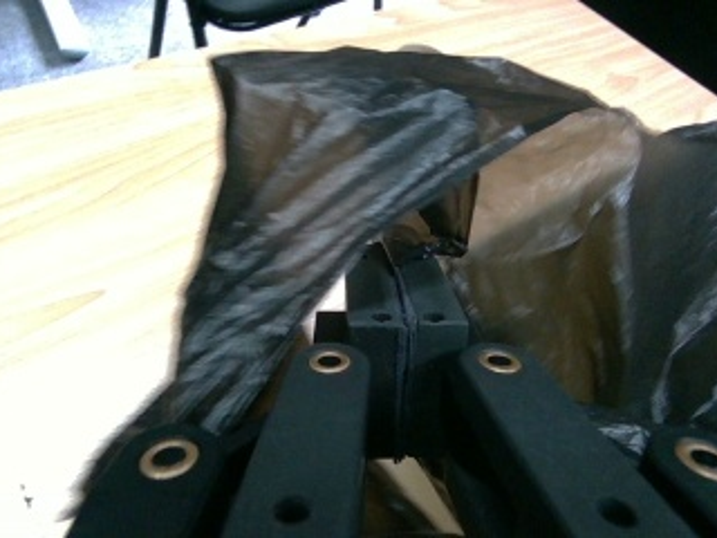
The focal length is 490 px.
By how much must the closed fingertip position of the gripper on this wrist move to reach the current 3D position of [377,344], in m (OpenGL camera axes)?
(-0.003, -0.006, 0.031)

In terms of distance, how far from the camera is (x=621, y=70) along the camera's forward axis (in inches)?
19.03

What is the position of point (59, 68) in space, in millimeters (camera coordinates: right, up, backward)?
(-799, 536, -1253)

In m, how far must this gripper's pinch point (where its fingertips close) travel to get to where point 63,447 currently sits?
0.19

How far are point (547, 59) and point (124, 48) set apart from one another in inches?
50.46

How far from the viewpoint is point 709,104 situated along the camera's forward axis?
0.47m

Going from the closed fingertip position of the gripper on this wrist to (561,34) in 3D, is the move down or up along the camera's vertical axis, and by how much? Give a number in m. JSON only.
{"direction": "up", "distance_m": 0.248}

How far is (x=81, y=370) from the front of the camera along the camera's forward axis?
23.6cm

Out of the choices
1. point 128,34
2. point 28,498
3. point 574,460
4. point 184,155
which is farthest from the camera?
point 128,34

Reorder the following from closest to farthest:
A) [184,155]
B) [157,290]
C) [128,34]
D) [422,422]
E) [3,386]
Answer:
[422,422] < [3,386] < [157,290] < [184,155] < [128,34]

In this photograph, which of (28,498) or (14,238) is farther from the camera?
(14,238)

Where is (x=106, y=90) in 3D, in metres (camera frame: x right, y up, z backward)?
(-0.189, 0.134, -0.354)

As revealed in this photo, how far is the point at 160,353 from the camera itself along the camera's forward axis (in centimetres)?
24.8

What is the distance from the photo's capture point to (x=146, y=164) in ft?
1.05

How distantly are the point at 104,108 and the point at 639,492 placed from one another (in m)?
0.39

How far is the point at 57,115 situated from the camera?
332 millimetres

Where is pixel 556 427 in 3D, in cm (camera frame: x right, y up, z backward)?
(2.5, -2.0, -6.1)

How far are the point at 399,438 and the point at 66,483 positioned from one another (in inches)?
7.68

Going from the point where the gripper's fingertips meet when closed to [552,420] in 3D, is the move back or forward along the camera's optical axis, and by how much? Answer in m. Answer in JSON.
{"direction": "back", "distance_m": 0.050}

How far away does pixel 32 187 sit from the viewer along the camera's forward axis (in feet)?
0.96

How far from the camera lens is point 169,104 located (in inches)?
14.01

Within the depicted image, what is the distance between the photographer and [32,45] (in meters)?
1.29

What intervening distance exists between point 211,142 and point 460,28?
0.954 feet

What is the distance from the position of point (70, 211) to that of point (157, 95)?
0.401ft

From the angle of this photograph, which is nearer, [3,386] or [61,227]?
[3,386]

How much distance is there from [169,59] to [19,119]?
12.2cm

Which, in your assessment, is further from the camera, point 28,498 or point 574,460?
point 28,498
